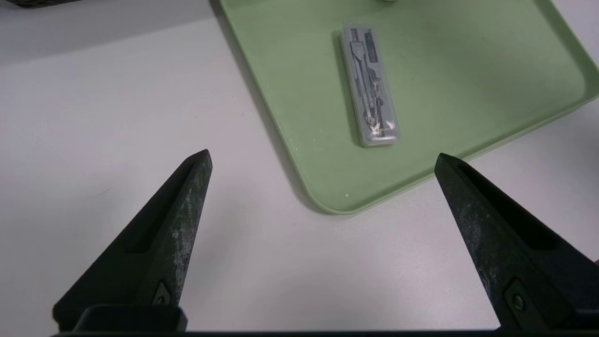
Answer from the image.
Determine whether the compass at <369, 86> or the point at <578, 51> is closer to the camera. the compass at <369, 86>
What's the distance to the point at <414, 209> from the camera position? about 27 centimetres
How far away does the point at <239, 260> sit from the point where this was shot? about 24 centimetres
For this image, is the point at <502, 304> less than 7 centimetres away from the camera? Reply YES or NO. NO
Depth of the point at <164, 167> from the viewer? about 24 centimetres
